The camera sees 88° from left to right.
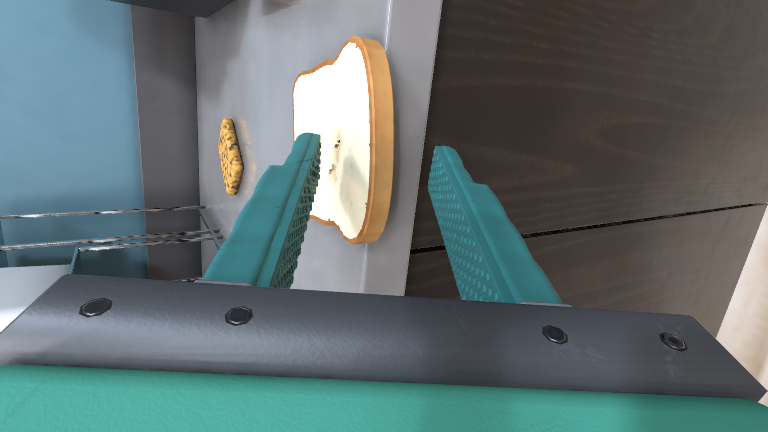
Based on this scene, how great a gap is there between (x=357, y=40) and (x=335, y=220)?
10.0cm

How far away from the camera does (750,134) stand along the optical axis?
1.827 feet

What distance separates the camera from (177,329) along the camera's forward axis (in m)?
0.067

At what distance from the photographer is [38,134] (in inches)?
26.60

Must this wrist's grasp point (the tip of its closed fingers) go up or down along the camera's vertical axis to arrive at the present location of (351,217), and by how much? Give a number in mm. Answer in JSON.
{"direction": "down", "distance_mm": 29}

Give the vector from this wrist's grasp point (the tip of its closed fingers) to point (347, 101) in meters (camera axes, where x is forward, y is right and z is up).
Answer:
(0.010, -0.016, 0.034)

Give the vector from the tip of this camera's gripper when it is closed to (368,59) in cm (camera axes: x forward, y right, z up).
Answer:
(-1.0, -0.4, 4.9)

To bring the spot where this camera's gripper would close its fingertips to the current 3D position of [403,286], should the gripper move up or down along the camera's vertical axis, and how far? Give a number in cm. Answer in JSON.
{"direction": "down", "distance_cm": 7.4}

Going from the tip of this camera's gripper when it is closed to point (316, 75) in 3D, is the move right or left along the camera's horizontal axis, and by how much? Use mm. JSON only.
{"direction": "left", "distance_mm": 38}

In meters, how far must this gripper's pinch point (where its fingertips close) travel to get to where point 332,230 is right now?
0.085

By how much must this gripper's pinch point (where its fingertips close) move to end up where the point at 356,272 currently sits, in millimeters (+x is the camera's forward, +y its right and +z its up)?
(43, -13, -63)

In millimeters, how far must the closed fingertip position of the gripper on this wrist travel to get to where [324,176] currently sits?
54

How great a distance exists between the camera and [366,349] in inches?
2.67

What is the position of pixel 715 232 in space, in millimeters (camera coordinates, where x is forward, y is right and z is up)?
(598, 494, -25)

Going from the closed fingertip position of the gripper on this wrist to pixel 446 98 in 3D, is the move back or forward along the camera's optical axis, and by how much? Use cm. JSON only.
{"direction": "forward", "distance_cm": 6.1}

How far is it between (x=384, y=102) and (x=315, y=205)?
0.094 meters

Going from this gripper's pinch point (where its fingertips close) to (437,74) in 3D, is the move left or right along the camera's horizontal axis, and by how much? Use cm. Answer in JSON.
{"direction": "right", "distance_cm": 3.8}

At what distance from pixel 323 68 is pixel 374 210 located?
9.7cm

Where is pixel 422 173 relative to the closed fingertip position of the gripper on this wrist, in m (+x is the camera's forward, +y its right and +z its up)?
(0.069, 0.030, 0.001)

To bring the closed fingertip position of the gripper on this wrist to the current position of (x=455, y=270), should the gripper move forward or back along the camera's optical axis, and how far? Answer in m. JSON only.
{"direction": "back", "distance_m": 0.063}
